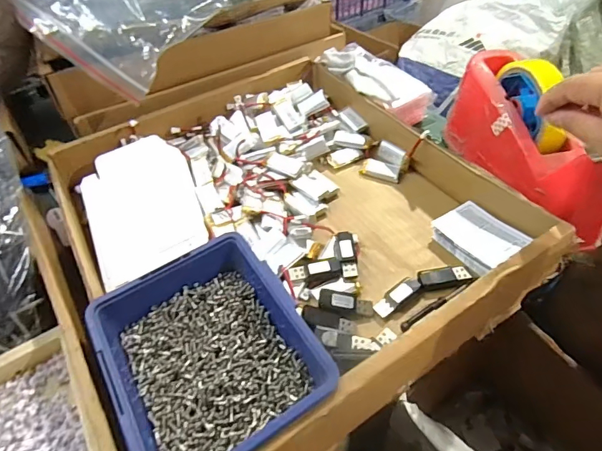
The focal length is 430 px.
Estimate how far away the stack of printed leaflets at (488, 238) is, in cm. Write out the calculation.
Opposite edges: (431, 224), (532, 241)
Real span ≈ 9.2 cm
Span in pixels = √((532 - 431)² + (241 - 224)²) = 102 px
Distance from the camera = focal length · real span / span in pixels = 430 · 9.2 / 102 = 38.8 cm
